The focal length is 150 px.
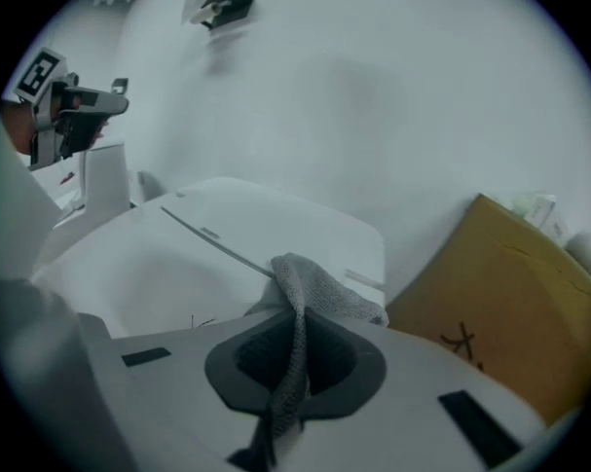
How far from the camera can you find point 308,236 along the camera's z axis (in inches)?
8.26

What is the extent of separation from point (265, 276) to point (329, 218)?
16.5 cm

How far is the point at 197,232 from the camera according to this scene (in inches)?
6.96

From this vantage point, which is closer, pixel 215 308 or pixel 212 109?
pixel 215 308

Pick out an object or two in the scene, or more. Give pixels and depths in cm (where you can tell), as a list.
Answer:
- cloth (306, 303)
- lid (181, 268): 13.3 cm

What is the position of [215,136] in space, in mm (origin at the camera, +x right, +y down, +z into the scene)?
(-277, -340, 416)

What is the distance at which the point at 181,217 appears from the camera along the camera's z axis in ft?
0.638

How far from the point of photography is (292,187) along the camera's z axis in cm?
41.6

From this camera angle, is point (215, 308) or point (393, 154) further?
point (393, 154)

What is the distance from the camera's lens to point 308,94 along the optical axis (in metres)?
0.274

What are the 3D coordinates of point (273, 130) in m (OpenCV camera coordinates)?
(-0.063, -0.288, 0.351)

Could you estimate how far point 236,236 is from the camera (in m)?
0.184

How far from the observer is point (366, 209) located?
37.1 cm

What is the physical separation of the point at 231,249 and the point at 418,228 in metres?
0.448

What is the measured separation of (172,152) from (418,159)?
0.916m

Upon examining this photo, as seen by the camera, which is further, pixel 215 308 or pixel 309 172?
pixel 309 172

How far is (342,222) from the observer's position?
0.846ft

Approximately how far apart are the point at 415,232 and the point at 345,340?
1.393 feet
